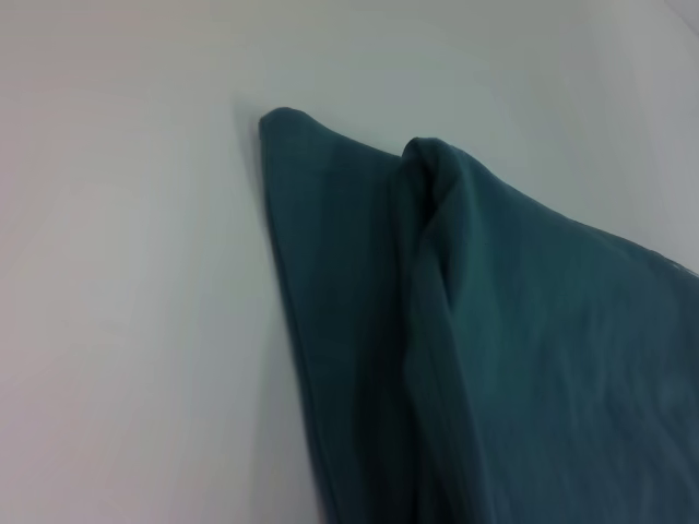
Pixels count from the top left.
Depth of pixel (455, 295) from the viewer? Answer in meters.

Around 0.255 meters

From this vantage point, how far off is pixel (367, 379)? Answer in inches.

Around 9.4 inches

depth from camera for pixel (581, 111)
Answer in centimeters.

Around 53.2 centimeters

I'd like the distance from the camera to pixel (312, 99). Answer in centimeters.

Around 30.3 centimeters

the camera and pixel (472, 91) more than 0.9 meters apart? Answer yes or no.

No

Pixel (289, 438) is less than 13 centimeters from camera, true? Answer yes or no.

No

